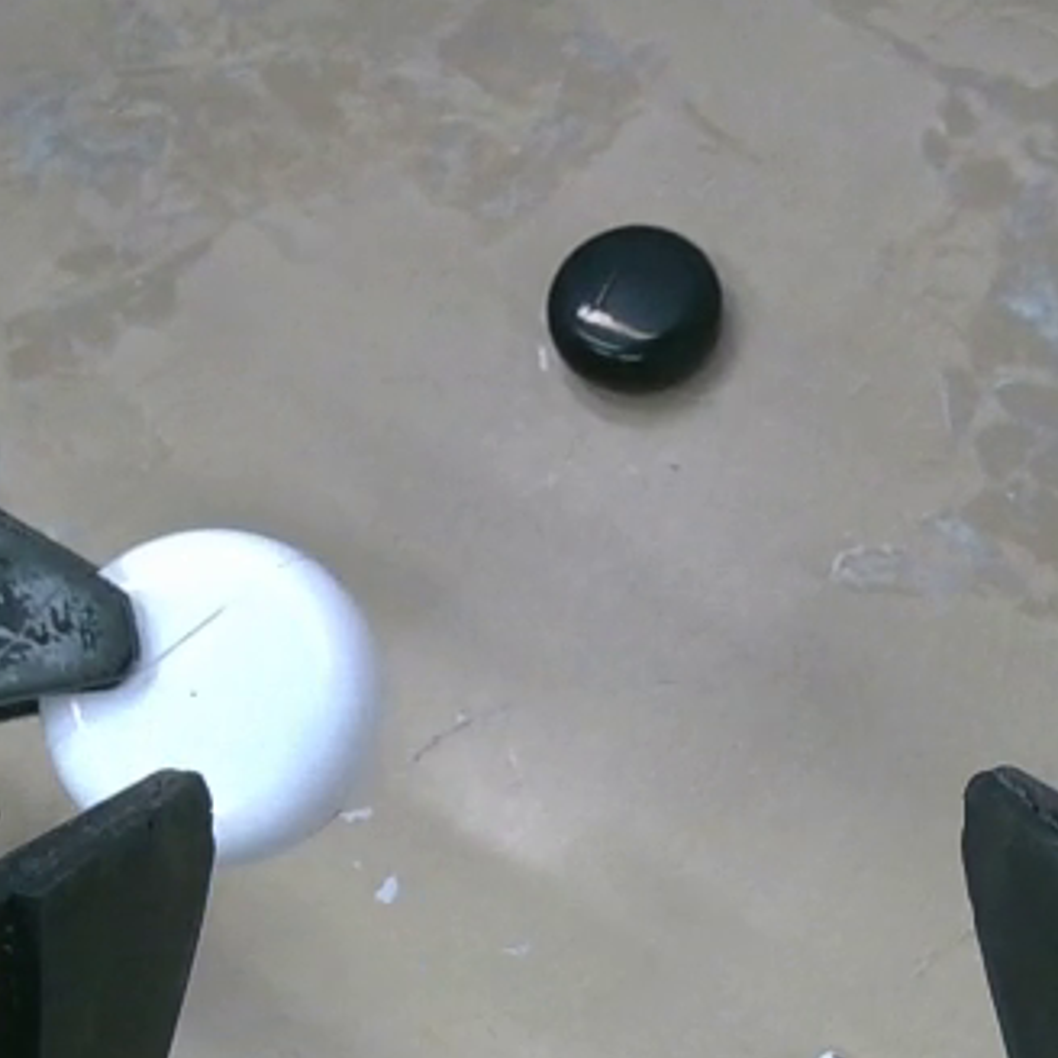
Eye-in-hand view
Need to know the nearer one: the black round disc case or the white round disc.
The white round disc.
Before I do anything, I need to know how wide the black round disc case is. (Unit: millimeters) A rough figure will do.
48 mm.
